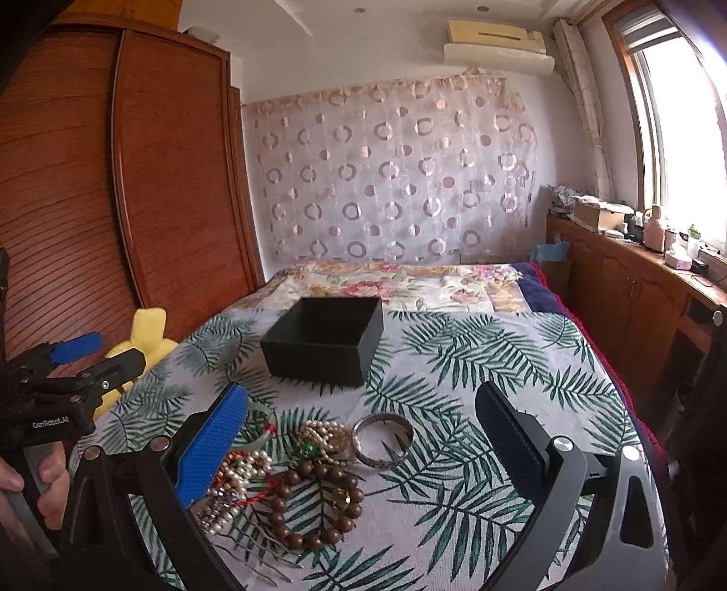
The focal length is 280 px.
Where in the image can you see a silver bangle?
(383, 438)

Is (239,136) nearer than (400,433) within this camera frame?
No

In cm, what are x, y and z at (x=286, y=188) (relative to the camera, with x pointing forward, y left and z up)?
(214.1, 63.0, 98.6)

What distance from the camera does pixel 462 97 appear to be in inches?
61.36

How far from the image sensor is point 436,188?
1929 mm

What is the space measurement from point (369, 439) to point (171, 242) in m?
1.083

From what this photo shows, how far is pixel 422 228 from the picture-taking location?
2.087 metres

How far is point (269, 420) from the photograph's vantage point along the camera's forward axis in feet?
0.904

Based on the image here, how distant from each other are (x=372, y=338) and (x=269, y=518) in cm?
24.0

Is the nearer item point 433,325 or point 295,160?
point 433,325

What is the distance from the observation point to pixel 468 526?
5.87 inches

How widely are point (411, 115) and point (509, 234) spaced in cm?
117.7

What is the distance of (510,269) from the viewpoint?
1.354 metres

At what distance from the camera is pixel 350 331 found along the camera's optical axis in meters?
0.413

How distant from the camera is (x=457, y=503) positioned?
0.557 ft

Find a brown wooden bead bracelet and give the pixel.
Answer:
(314, 504)

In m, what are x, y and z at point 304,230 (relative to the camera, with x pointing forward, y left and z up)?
(2.275, 0.491, 0.647)

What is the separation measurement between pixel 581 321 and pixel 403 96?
200.8 cm

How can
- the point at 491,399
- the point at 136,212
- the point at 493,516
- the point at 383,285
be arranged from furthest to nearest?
the point at 383,285 → the point at 136,212 → the point at 493,516 → the point at 491,399
